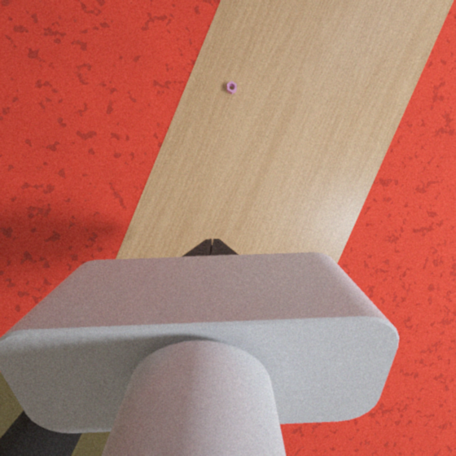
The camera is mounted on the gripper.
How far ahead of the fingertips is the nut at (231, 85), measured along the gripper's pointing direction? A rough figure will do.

12 cm.

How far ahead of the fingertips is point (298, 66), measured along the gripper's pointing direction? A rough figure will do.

13 cm.

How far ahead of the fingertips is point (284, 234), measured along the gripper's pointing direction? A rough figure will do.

8 cm.

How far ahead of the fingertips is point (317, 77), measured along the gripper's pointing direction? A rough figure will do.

13 cm.

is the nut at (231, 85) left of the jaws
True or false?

False.

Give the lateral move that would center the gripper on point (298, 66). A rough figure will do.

Right by 9 cm.

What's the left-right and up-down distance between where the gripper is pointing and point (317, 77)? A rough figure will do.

Right by 11 cm; up by 14 cm.

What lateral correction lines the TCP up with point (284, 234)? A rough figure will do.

Right by 8 cm.

